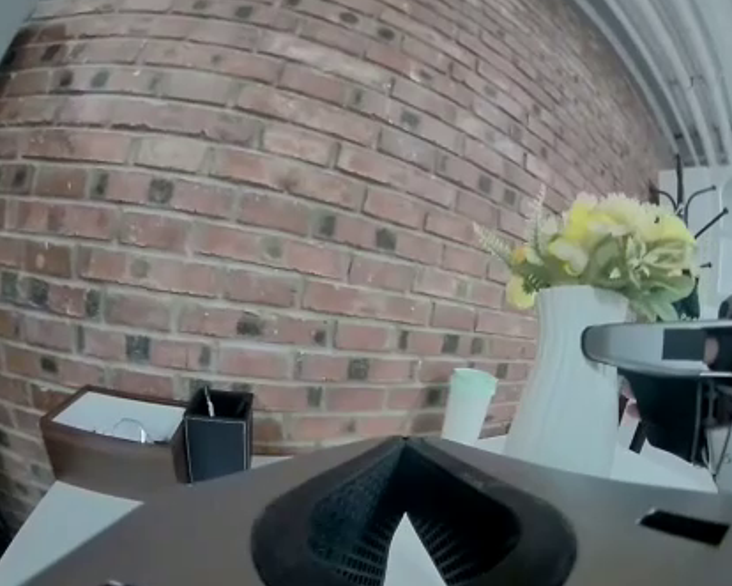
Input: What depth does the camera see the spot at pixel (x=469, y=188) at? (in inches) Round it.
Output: Approximately 20in.
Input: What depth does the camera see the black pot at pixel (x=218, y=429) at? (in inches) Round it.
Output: Approximately 12in.
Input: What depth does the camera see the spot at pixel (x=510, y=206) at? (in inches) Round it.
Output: Approximately 21in.
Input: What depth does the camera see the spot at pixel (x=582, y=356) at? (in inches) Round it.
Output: Approximately 6in.
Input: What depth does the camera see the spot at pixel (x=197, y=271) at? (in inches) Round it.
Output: Approximately 14in.
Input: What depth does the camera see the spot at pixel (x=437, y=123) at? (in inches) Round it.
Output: Approximately 18in.
